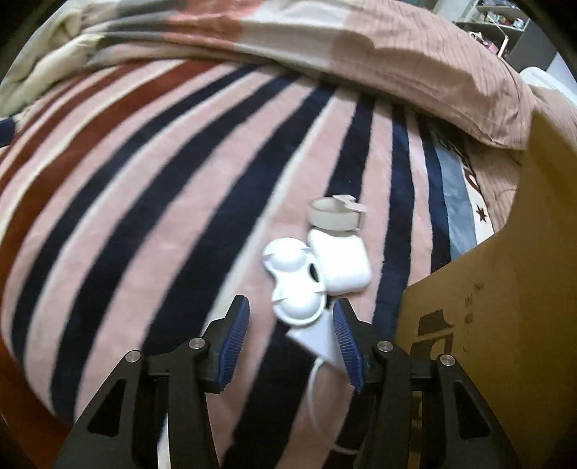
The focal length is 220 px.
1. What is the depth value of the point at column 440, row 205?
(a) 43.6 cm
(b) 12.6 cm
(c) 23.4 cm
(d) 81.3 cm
c
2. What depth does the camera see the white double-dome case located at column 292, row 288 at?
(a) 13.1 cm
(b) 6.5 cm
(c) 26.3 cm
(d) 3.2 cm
a
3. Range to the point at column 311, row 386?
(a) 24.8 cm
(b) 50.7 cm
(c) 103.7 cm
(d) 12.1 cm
d
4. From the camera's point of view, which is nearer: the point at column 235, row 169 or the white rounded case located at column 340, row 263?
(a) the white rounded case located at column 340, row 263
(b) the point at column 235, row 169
a
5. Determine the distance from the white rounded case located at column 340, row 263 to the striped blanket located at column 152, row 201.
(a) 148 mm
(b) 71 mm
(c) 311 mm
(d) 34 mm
a
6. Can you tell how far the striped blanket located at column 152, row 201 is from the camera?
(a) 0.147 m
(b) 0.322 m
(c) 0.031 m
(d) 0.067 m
a
